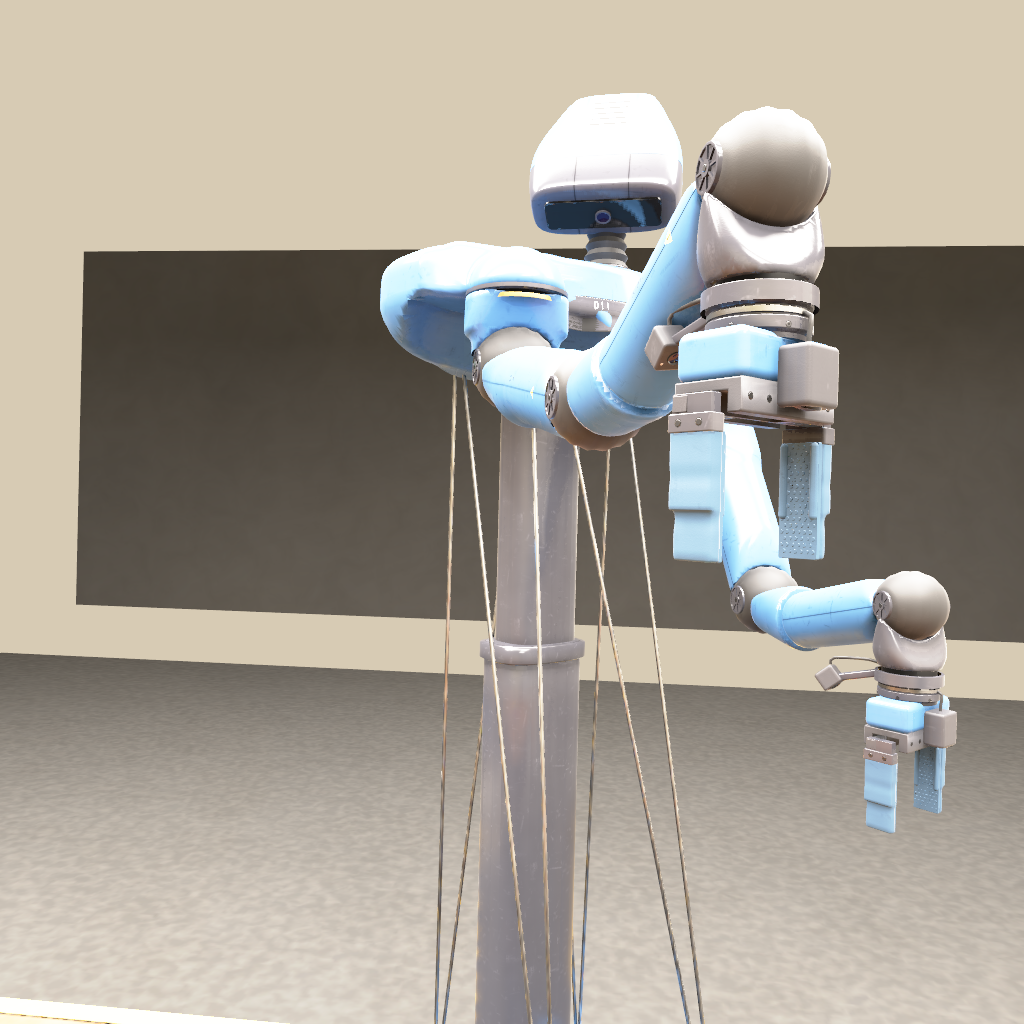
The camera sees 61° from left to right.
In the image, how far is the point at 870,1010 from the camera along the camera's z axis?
227.9cm

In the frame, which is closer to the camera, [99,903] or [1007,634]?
[99,903]

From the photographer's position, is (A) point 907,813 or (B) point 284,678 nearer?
(A) point 907,813

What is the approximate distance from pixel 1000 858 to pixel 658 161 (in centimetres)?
324.1

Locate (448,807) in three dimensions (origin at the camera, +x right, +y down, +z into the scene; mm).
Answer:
(-274, 1277, 3723)

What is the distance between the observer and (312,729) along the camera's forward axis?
4.936 metres

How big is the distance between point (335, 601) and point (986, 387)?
749.6cm

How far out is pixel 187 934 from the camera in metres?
2.584

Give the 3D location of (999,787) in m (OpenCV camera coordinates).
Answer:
(2.374, 1.342, 4.197)

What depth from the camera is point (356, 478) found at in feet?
32.468

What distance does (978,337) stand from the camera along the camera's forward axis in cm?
916.6

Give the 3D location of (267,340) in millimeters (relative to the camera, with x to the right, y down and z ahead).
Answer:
(-2837, -1990, 10002)

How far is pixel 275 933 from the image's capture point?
2603 millimetres

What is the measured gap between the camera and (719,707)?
18.877ft

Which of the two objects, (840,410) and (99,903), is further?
(840,410)

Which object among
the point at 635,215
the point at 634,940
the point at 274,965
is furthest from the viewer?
the point at 634,940

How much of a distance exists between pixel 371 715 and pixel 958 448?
23.324 ft

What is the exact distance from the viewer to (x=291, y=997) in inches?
89.39

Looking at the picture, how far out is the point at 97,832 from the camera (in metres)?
3.347

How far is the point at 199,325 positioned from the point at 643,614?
6122mm

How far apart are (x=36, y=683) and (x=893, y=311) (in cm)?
874.8

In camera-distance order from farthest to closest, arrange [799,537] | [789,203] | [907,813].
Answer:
[907,813] > [799,537] > [789,203]

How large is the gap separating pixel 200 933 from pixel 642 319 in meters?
2.630
